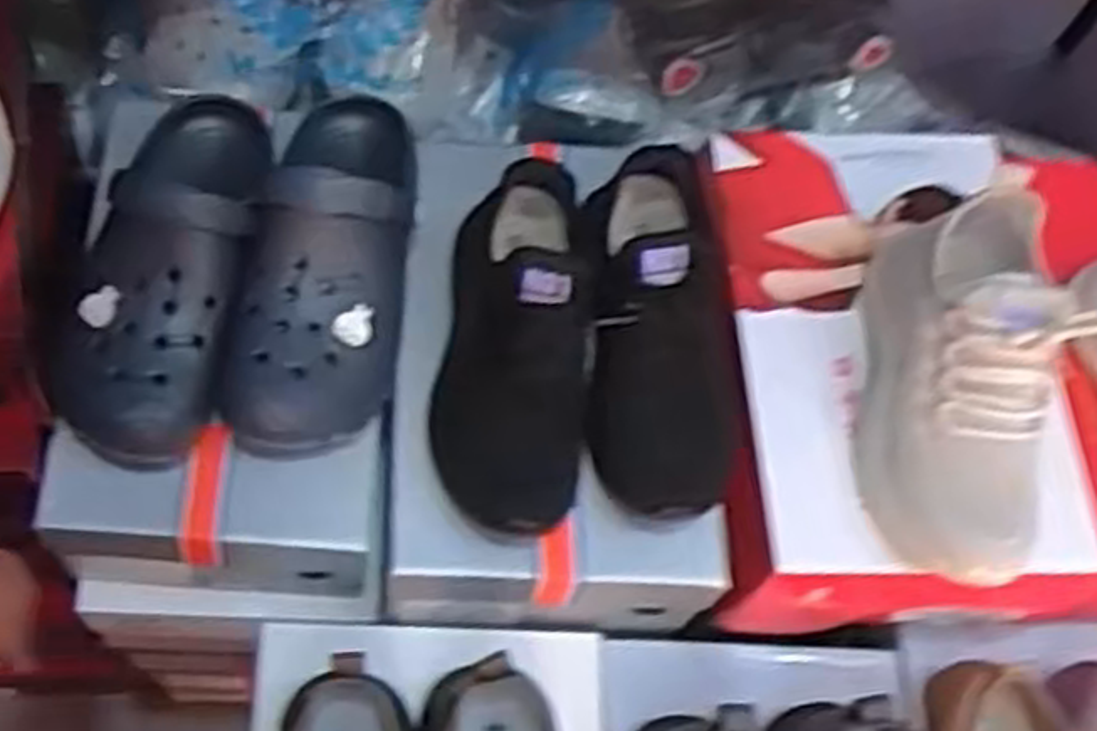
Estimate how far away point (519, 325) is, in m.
0.710
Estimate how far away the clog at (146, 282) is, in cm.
78.3
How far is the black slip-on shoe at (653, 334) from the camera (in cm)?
76.3
